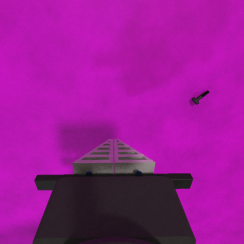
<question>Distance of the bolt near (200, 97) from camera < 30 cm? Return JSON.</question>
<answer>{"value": true}</answer>
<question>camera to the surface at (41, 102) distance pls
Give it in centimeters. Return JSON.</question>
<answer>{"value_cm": 17.8}</answer>
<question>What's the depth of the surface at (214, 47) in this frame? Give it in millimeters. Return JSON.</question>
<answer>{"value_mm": 171}</answer>
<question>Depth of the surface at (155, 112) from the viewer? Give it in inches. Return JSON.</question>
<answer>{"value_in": 7.8}</answer>
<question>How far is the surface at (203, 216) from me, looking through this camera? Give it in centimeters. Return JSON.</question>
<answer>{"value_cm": 31.7}</answer>
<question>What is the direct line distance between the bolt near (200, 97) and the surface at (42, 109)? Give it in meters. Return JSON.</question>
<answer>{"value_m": 0.187}</answer>
